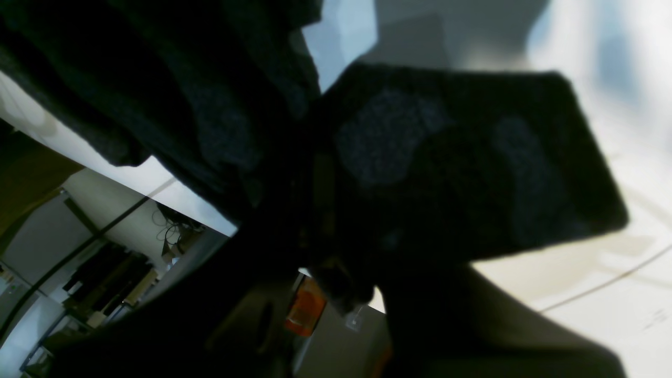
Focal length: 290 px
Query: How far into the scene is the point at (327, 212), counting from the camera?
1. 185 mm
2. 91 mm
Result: 2. 91 mm
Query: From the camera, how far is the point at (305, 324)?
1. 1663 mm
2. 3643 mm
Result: 1. 1663 mm
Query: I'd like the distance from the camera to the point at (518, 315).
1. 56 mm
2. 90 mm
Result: 1. 56 mm
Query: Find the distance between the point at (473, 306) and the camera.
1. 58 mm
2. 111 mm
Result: 1. 58 mm
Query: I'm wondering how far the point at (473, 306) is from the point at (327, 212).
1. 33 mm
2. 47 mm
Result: 2. 47 mm
